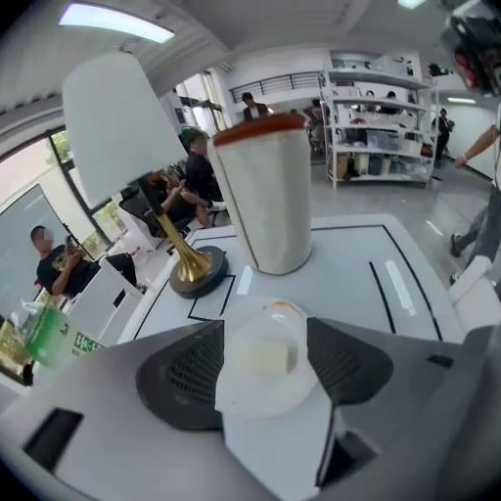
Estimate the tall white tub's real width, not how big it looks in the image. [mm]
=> About 120 millimetres.
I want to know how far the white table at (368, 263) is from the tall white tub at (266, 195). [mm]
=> Around 218 millimetres, point to point.
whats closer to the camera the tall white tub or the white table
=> The tall white tub, by the look of it.
